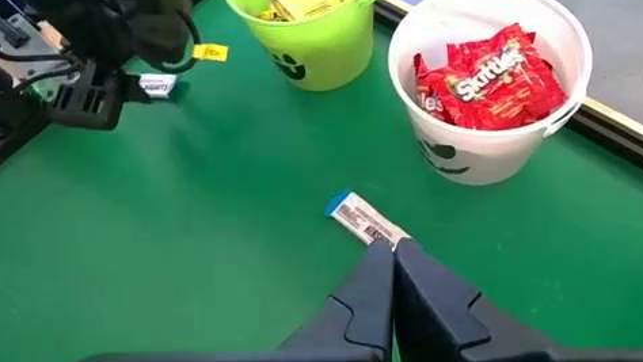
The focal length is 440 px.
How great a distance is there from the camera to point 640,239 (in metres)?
0.345

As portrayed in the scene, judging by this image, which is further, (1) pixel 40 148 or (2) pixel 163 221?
(1) pixel 40 148

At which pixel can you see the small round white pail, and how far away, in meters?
(566, 34), 0.321 meters

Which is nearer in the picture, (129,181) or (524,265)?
(524,265)

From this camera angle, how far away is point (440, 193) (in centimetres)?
40.4

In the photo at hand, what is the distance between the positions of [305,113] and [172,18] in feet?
0.538

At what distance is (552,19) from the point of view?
0.328 m

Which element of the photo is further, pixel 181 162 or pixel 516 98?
pixel 181 162

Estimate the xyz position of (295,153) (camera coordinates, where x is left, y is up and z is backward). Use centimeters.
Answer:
(2.6, 2.8, -46.0)

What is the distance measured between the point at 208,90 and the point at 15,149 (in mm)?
243

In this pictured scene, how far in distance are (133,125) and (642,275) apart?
20.99 inches

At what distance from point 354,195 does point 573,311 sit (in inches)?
8.14

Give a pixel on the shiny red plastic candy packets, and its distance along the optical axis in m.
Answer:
(494, 75), 0.322 m

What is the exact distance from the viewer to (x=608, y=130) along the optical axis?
0.378 m

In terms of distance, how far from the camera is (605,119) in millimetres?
381

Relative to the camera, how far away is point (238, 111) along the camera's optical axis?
503 millimetres

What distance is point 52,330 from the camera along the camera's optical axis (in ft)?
1.417

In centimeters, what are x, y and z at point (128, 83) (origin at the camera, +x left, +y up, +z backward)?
(17.9, 9.1, -42.3)

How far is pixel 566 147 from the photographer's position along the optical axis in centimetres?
39.6
